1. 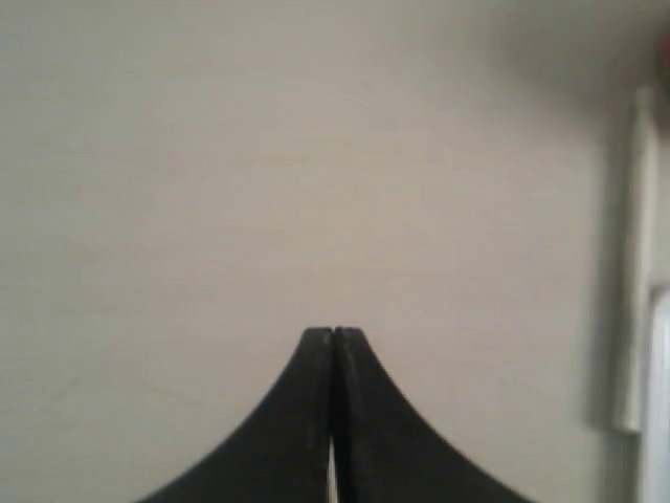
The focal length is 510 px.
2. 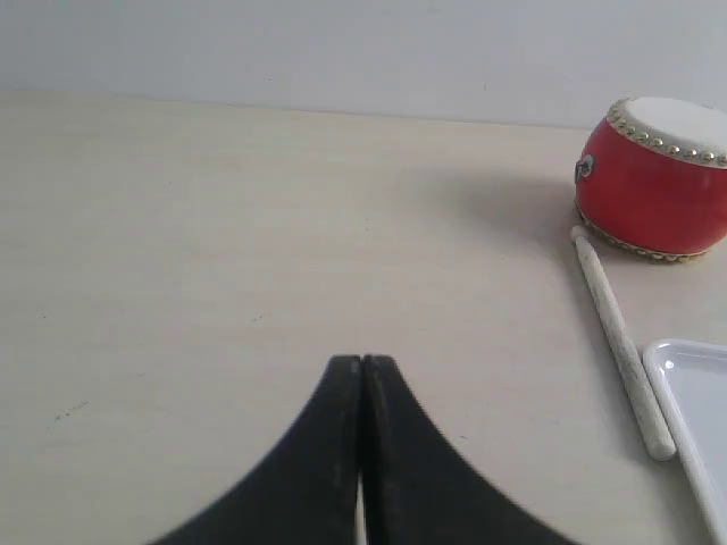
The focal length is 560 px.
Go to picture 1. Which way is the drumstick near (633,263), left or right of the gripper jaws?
right
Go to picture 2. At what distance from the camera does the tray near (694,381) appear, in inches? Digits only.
14.3
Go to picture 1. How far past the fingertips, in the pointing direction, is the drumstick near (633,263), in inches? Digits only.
7.6
